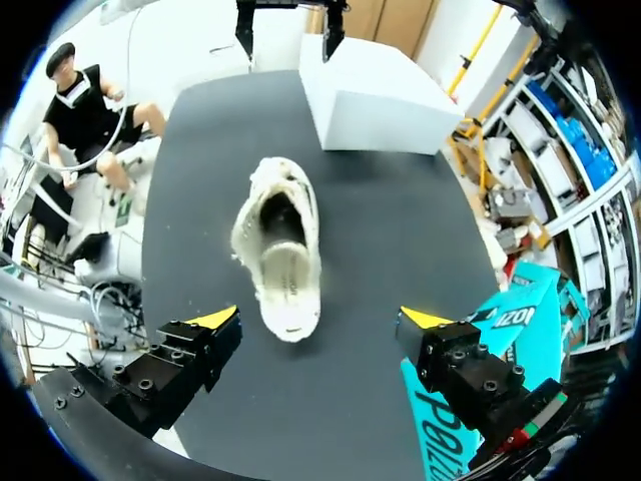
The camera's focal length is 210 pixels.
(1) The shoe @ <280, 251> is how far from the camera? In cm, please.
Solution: Looks like 23.2 centimetres.
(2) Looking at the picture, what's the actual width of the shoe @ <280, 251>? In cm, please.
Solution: Best guess: 8.9 centimetres.
